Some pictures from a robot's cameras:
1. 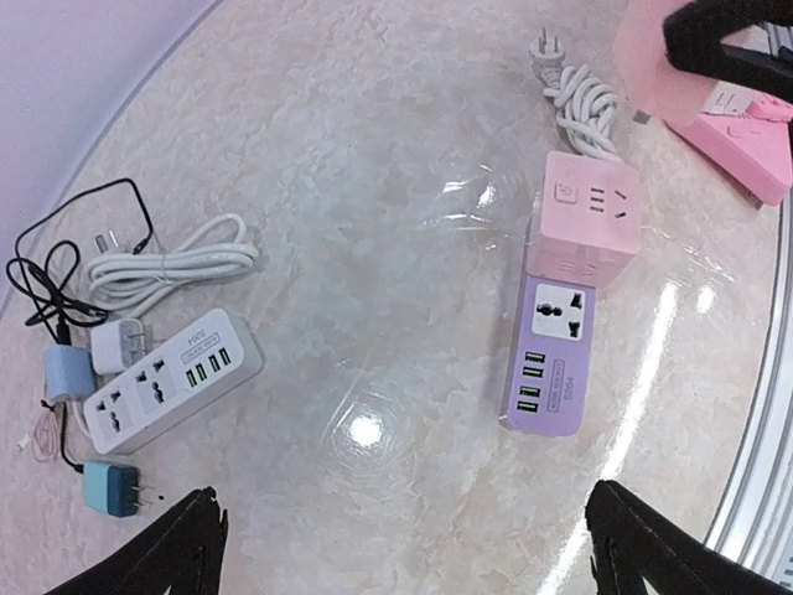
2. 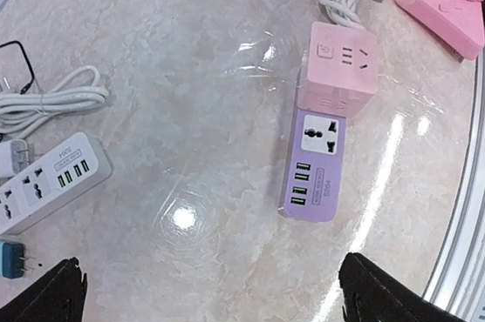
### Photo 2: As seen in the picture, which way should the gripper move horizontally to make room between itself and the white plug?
right

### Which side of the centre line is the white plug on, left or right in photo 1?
left

